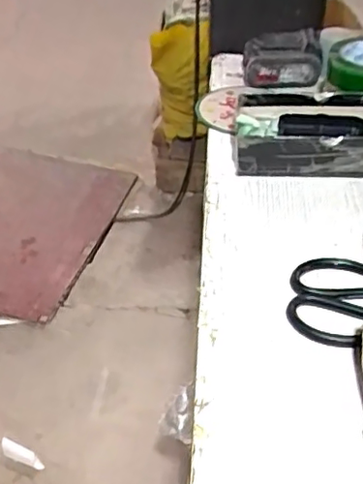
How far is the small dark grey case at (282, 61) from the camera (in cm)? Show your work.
Opposite edges: (243, 58), (322, 58)
Physical size ≈ 12.4 cm
Apparent size = 322 − 243 = 79 px
Focal length ≈ 610 px
Depth = focal length × physical size ÷ apparent size = 610 × 12.4 ÷ 79 = 95.7 cm
